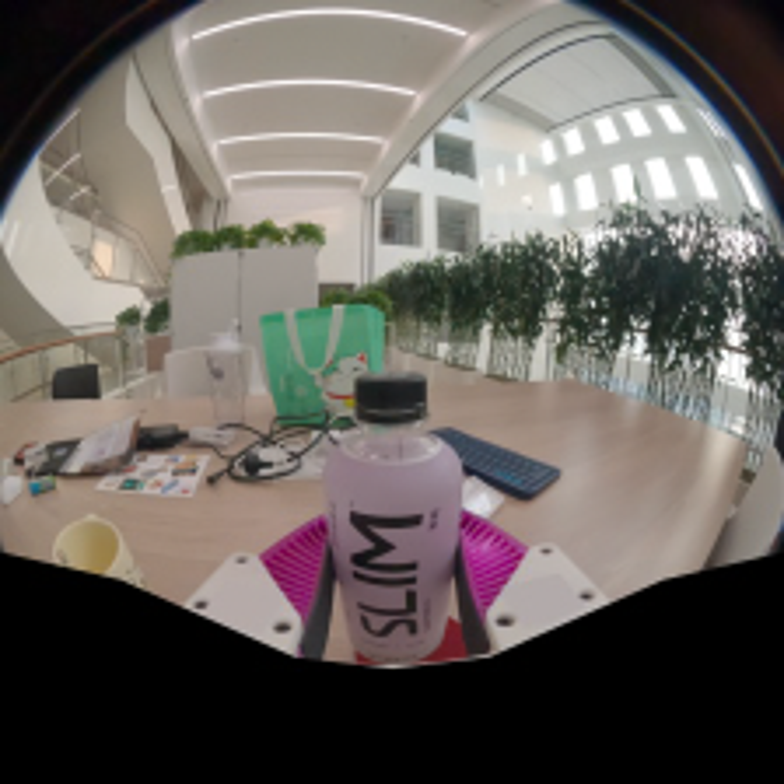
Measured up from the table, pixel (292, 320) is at 23.8 cm.
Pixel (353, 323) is 23.0 cm above the table.
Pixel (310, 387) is 9.5 cm above the table.
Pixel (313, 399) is 6.8 cm above the table.
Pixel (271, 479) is 0.0 cm above the table.
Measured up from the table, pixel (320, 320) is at 23.7 cm.
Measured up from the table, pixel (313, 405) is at 5.4 cm.
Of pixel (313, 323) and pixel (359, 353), pixel (359, 353) is lower.
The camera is 22.7 cm above the table.
